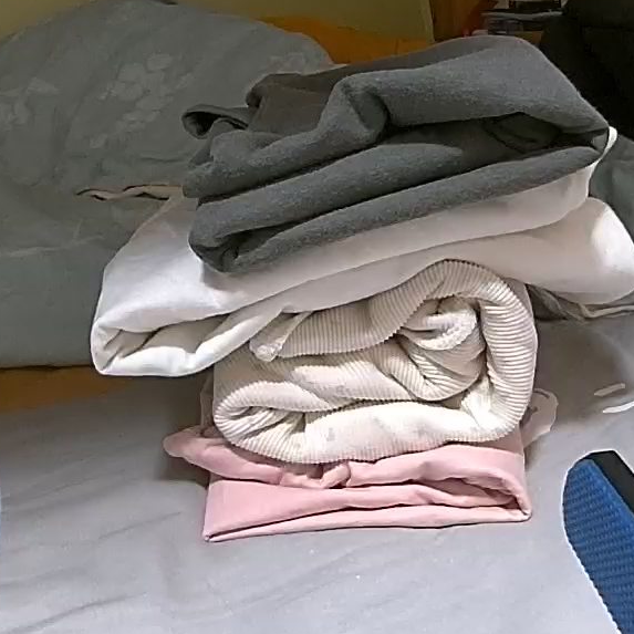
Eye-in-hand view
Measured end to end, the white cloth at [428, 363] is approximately 131 mm.
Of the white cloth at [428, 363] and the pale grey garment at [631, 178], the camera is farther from the pale grey garment.
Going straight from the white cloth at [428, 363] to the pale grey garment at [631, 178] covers 361 mm.
